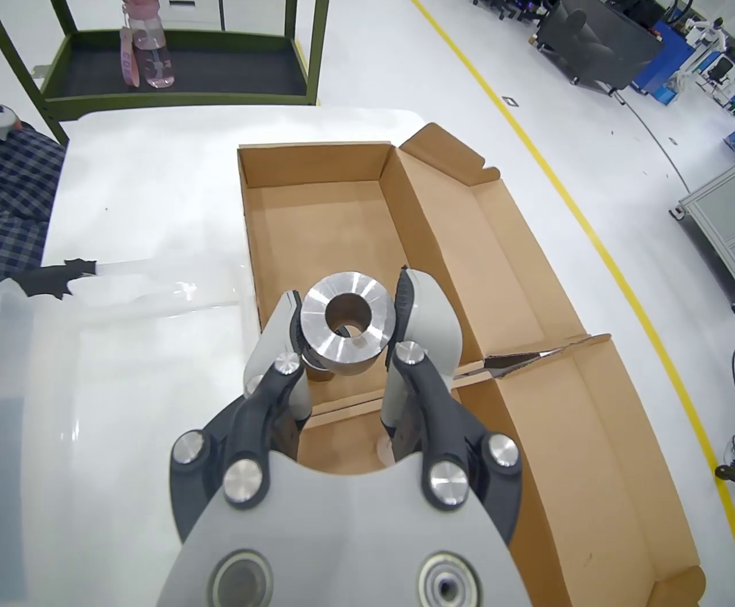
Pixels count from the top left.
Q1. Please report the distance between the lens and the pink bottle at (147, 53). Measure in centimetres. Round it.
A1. 66 cm

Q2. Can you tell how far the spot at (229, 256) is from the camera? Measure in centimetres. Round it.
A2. 35 cm

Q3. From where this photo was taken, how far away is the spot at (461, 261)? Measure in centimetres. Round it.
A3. 34 cm

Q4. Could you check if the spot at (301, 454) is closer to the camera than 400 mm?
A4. Yes

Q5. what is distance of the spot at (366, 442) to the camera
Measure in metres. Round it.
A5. 0.29 m

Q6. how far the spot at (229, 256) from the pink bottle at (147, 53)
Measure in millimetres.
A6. 766 mm

